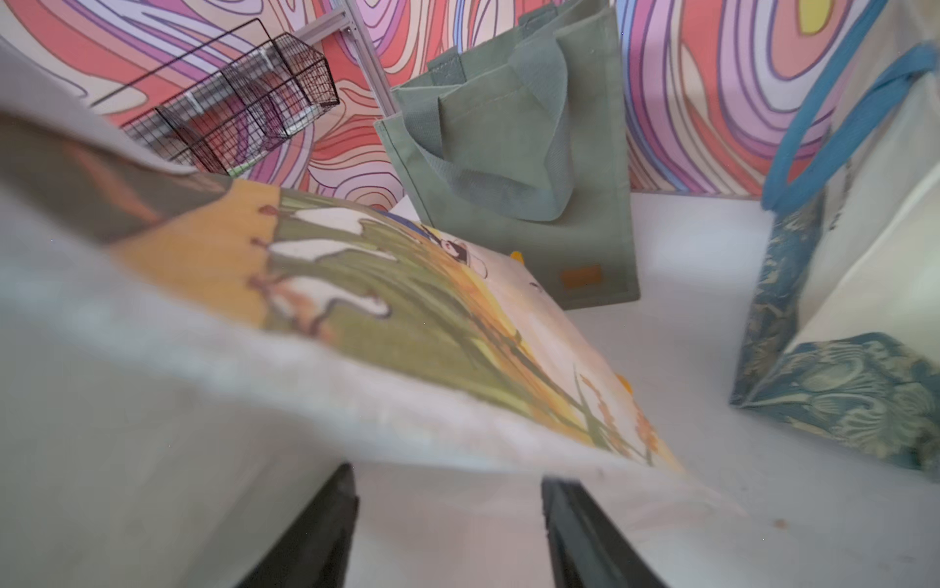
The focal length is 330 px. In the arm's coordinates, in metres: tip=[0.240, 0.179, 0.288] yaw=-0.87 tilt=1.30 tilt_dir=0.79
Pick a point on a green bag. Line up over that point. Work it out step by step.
Green bag: pixel (504, 141)
Going straight down, the gripper lands at: (456, 481)
Offset right in the image ≈ 0.040 m
Offset up in the image ≈ 0.325 m
Image right, in the arm's axes = (cos(yaw), sin(yaw)) = (cos(-0.87), sin(-0.87)) = (0.645, -0.764)
Image up, in the arm's axes = (-sin(yaw), cos(yaw)) = (0.764, 0.645)
Move = offset right · image right + offset up · image up = 0.040 · (0.645, -0.764) + 0.325 · (0.764, 0.645) = (0.274, 0.179) m
Target = tip + move = (0.240, 0.179) + (0.274, 0.179) = (0.514, 0.358) m
Length of the move = √(0.274² + 0.179²) = 0.327 m
Lined up to begin with (within 0.02 m)? 0.327 ≥ 0.02, so no
